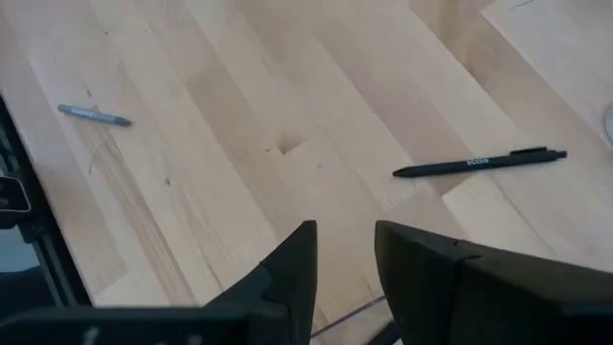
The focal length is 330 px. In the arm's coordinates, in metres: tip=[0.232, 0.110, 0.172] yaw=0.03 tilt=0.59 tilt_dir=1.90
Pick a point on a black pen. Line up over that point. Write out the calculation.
Black pen: at (539, 155)
Where the gripper would land: (377, 244)
Offset right in the image ≈ 0.139 m
Offset up in the image ≈ 0.074 m
Image right, in the arm's axes = (cos(yaw), sin(yaw)) = (cos(0.03), sin(0.03)) = (1.000, 0.030)
Image up, in the arm's axes = (-sin(yaw), cos(yaw)) = (-0.030, 1.000)
Move = offset right × image right + offset up × image up = 0.139 × (1.000, 0.030) + 0.074 × (-0.030, 1.000) = (0.137, 0.078) m
Goal = tip + move = (0.232, 0.110) + (0.137, 0.078) = (0.369, 0.188) m
Length of the move = √(0.137² + 0.078²) = 0.158 m
Already lined up (within 0.02 m)? 0.158 ≥ 0.02, so no
